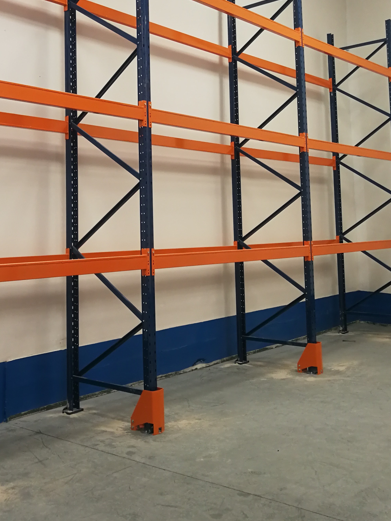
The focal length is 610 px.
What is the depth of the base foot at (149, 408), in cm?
506.5
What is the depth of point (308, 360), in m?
7.021
